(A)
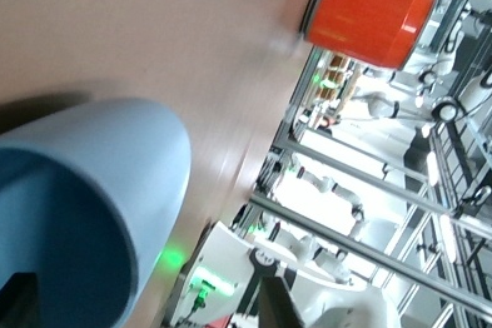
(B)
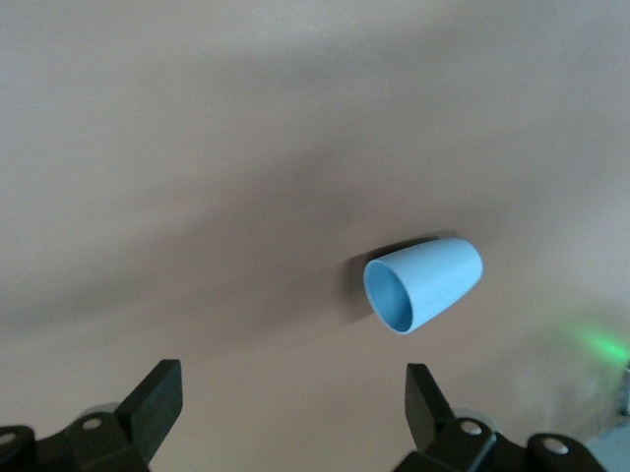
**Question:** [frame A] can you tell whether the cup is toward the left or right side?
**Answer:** left

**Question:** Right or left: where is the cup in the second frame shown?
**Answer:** right

